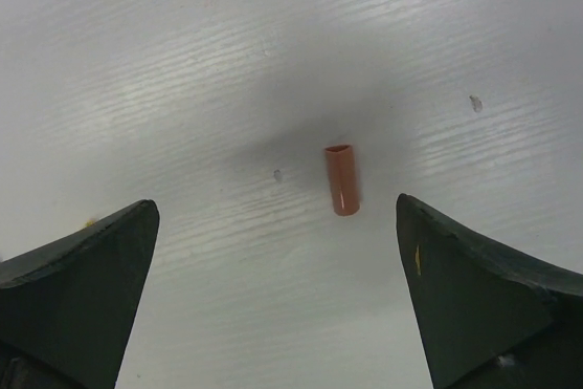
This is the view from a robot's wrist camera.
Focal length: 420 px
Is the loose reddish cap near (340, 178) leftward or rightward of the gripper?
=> Right
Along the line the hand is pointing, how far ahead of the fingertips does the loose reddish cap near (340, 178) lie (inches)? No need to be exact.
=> 1 in
